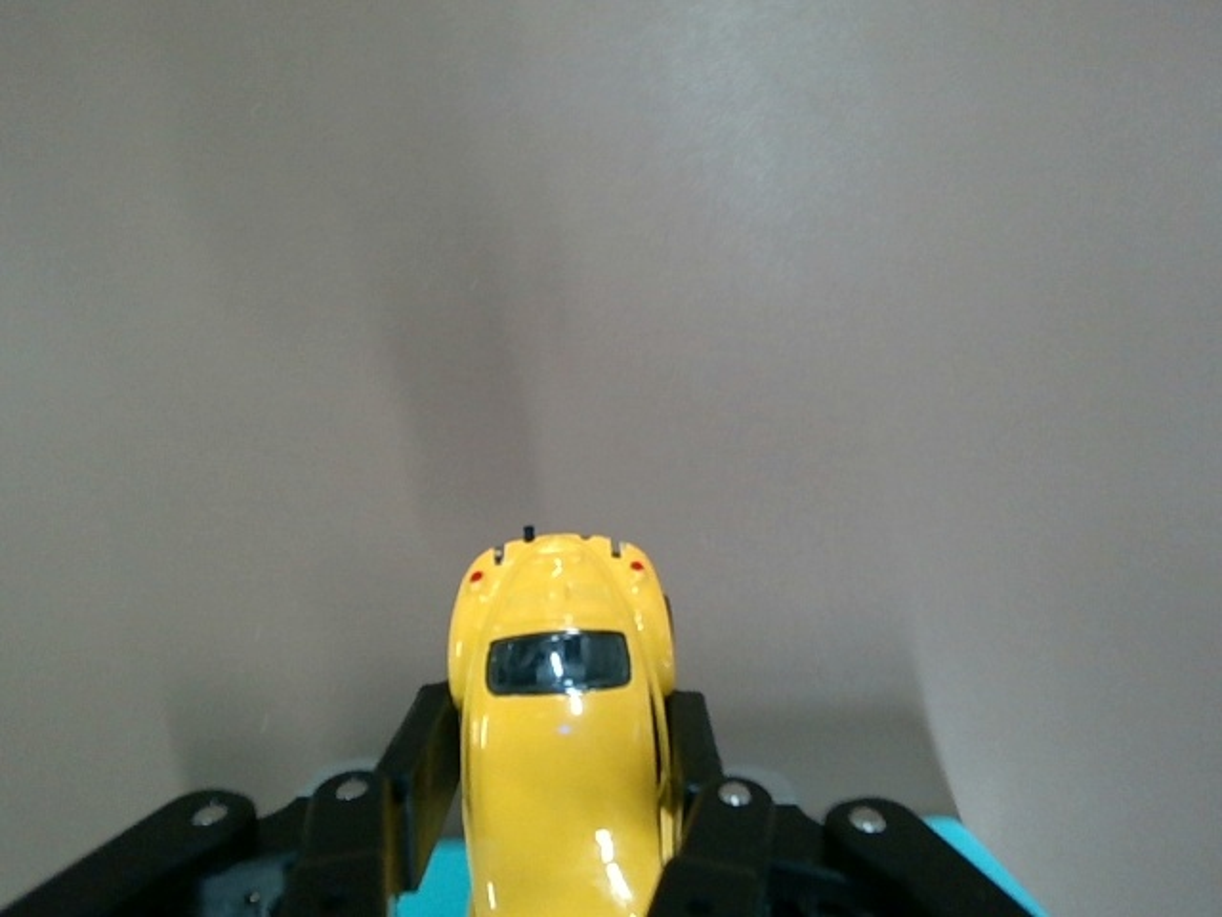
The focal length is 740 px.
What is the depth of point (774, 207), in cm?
29.9
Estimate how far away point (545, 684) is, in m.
0.133
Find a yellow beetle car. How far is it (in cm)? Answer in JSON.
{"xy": [562, 644], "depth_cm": 13.5}
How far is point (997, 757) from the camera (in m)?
0.314
